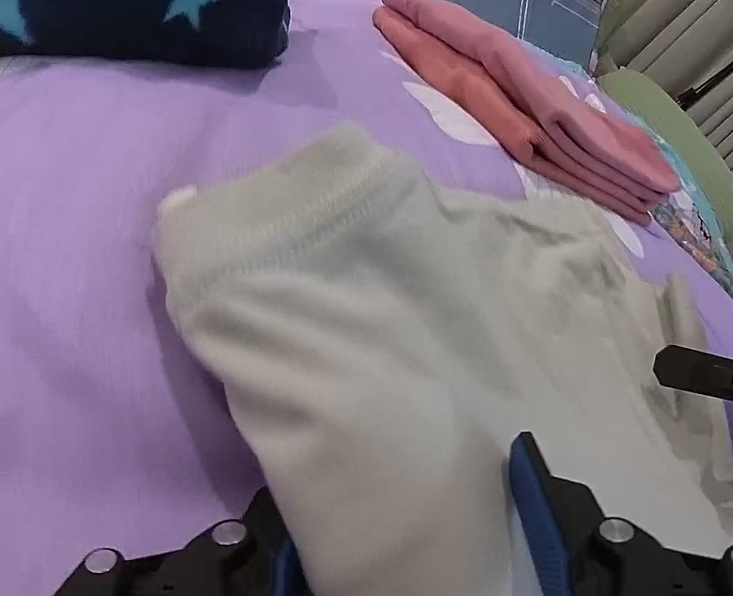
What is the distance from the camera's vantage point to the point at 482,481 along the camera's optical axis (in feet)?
0.325

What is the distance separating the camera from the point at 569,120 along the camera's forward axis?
22.5 cm

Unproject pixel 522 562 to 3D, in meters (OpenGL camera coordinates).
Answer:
(0.036, -0.063, -0.091)

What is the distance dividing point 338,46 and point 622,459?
0.988ft

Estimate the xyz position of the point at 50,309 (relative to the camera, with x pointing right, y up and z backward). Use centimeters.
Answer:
(-7.7, -0.1, -9.1)

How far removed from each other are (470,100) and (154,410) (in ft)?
0.854

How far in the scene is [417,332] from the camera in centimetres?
11.8

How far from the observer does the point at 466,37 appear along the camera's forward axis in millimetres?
283

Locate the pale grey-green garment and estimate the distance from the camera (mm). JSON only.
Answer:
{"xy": [416, 324], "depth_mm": 120}

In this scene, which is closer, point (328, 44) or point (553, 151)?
point (553, 151)

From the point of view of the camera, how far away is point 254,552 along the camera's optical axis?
0.241 feet

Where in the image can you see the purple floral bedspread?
(2, 235)

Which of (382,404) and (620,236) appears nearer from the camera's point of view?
(382,404)

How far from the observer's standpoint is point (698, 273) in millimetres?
334

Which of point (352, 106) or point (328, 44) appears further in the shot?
point (328, 44)

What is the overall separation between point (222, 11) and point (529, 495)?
201 mm

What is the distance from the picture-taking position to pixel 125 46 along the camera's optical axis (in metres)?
0.150

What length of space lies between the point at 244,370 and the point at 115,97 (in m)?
0.119

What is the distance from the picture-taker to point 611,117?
1.177ft
